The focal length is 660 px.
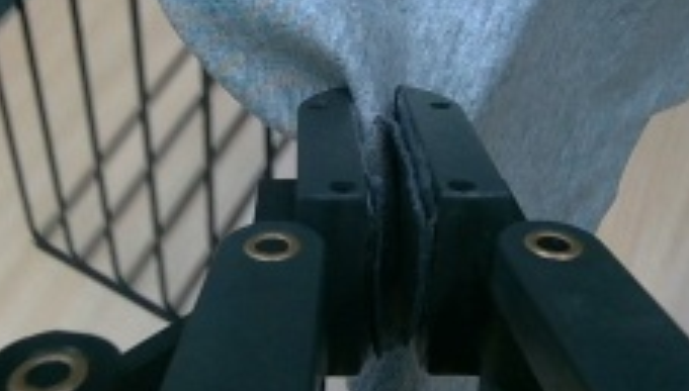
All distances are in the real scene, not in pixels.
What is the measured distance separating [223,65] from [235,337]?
0.076 meters

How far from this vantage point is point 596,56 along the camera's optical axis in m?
0.166

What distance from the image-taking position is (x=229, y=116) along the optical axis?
0.380 m

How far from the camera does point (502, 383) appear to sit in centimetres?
8.1

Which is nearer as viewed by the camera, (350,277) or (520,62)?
(350,277)

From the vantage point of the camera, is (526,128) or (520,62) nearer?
(520,62)

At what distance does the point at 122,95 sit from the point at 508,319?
1.203 feet

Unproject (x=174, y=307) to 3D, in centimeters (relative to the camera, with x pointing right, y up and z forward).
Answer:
(-8.4, -5.5, 32.5)

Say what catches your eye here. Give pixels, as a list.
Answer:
- wire rack [95, 140]

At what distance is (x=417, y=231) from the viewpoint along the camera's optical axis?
3.43 inches

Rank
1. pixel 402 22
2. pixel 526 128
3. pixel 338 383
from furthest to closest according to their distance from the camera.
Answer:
pixel 338 383 → pixel 526 128 → pixel 402 22

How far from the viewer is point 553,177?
174 millimetres

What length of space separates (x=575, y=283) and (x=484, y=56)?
0.212 ft

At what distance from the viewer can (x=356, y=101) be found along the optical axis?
0.107 metres

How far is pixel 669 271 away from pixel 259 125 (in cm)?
22.0

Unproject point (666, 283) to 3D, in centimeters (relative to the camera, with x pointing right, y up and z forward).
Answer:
(14.0, -3.8, 29.3)

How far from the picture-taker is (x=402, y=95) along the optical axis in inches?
4.21

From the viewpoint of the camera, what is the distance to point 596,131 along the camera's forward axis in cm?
18.3
